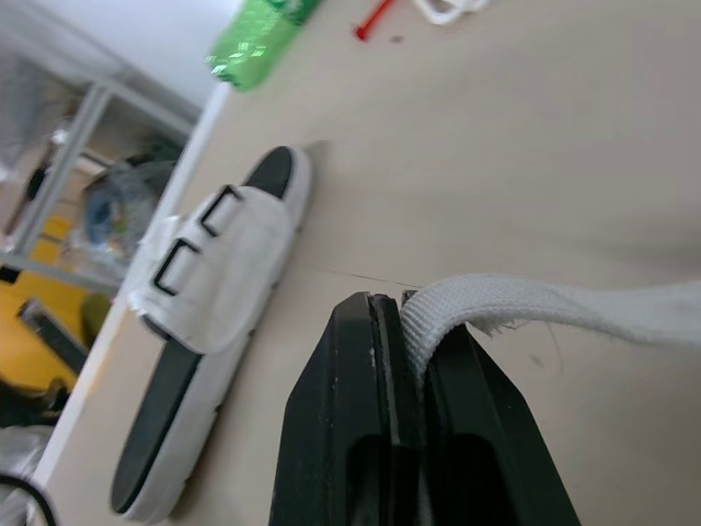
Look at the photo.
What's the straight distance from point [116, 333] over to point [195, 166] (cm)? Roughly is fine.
24 centimeters
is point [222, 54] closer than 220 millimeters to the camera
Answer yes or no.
no
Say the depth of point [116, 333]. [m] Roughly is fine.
0.50 meters
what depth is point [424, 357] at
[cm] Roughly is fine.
7 centimeters
